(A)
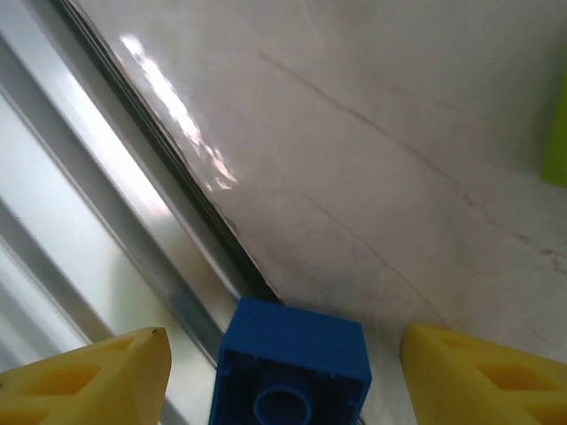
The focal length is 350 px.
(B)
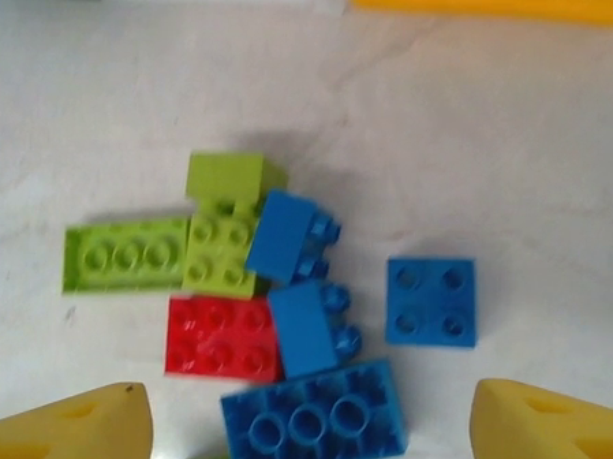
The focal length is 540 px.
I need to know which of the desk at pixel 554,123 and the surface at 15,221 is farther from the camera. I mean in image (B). the surface at 15,221
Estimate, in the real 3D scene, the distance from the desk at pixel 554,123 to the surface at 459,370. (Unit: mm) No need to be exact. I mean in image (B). 102 millimeters
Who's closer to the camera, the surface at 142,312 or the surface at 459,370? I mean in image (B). the surface at 459,370
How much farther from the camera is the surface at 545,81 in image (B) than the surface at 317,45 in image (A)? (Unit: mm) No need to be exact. 136 millimeters
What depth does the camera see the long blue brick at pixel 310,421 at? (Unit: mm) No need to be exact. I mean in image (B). 198 millimeters
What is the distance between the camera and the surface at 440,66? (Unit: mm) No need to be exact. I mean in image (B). 222 millimeters
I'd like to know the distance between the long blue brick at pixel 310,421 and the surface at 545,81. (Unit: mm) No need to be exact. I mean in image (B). 159 millimeters
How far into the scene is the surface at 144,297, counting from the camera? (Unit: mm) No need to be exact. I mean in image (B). 246 millimeters
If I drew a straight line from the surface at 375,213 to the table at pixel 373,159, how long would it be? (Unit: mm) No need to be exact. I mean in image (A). 13 millimeters
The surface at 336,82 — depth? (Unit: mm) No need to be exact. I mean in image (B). 234 millimeters
